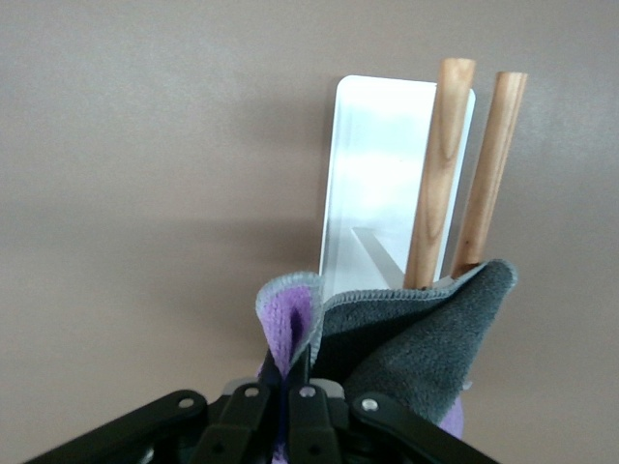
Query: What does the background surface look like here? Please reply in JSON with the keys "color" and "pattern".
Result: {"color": "greyish beige", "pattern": "plain"}
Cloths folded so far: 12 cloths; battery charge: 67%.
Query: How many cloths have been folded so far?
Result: So far, 12 cloths have been folded.
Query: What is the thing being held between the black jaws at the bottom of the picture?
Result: It is a folded cloth that is dark grey on one side and purple on the other.
Query: Quick one: the towel seen at (417, 339) nearer the lens than the spot at (280, 160)?
Result: Yes.
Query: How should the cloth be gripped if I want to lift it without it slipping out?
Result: Pinch a thick fold of it firmly between the jaws, then lift it slowly so that it doesn't slip.
